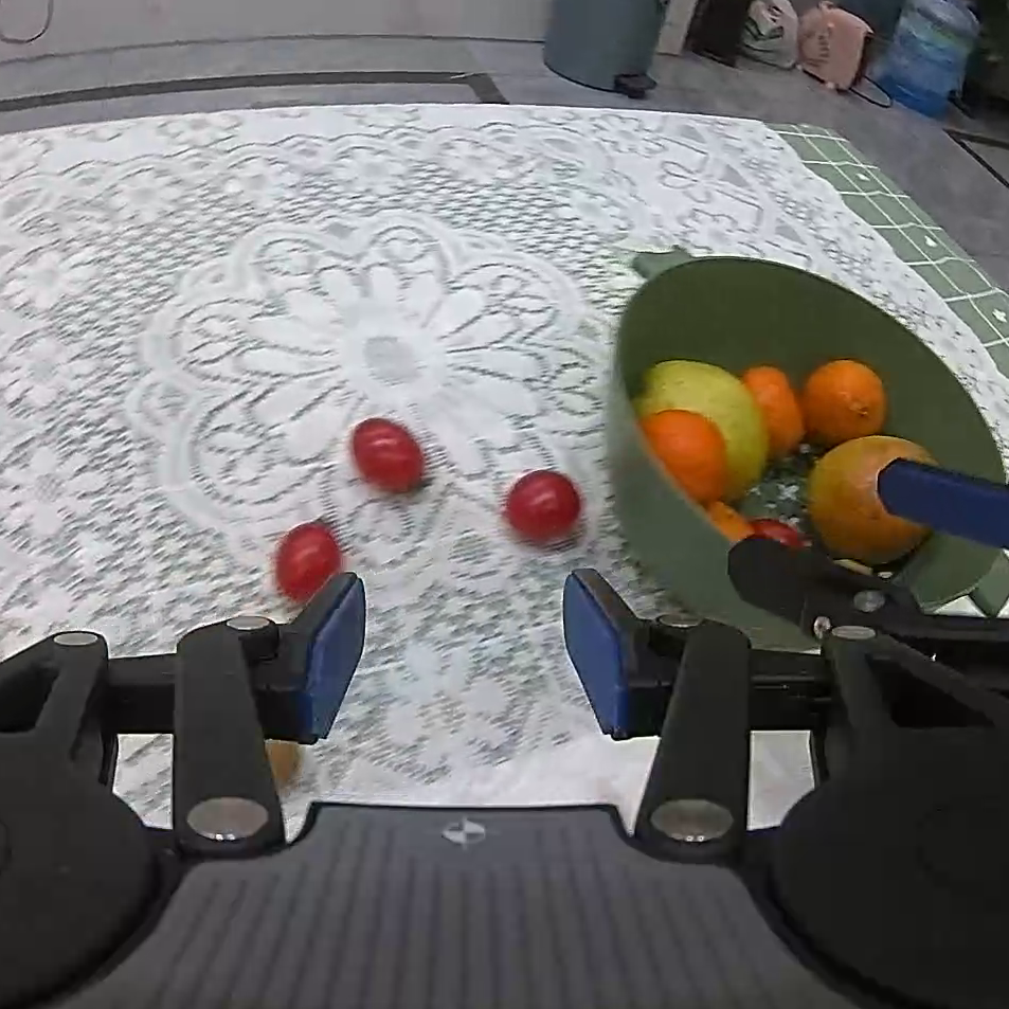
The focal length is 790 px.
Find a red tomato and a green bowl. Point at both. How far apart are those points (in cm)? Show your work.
Red tomato: pixel (384, 451), depth ~ 32.8 cm
Green bowl: pixel (732, 312), depth ~ 37.5 cm
Difference across the image ~ 17.8 cm
Depth difference = 37.5 - 32.8 = 4.7 cm
Total distance = sqrt(difference across the image**2 + depth difference**2) = sqrt(17.8**2 + 4.7**2) = 18.4 cm
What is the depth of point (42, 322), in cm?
37.5
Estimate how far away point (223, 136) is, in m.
0.520
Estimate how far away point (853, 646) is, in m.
0.090
